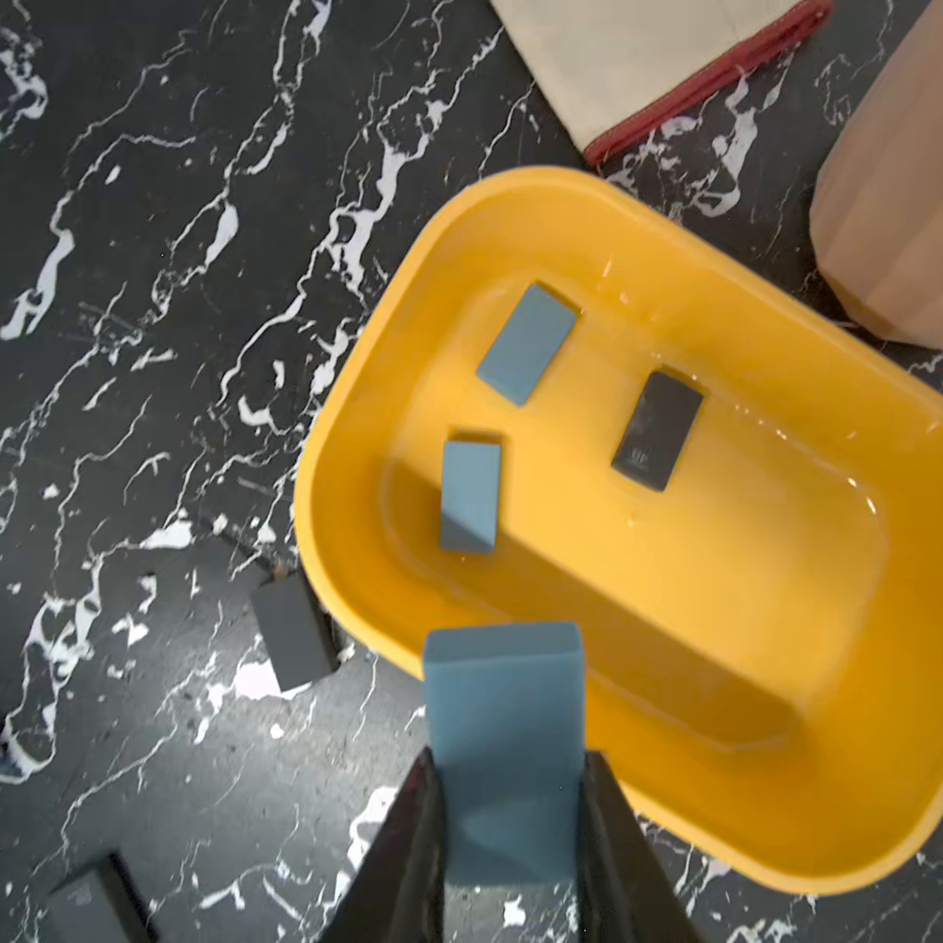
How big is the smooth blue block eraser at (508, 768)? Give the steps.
Actual span ≈ 4.0 cm
Edge pixels: (501, 626), (514, 883)
Span in the image = √((514 − 501)² + (883 − 626)²) = 257 px
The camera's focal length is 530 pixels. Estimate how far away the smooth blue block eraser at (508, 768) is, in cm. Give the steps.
Distance = focal length × actual span / span in the image = 530 × 4.0 / 257 = 8.2 cm
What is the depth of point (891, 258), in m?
0.20
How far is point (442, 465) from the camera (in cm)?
23.4
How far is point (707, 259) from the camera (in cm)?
17.6
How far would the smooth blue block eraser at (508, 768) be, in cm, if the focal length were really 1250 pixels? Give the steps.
Distance = focal length × actual span / span in the image = 1250 × 4.0 / 257 = 19.5 cm
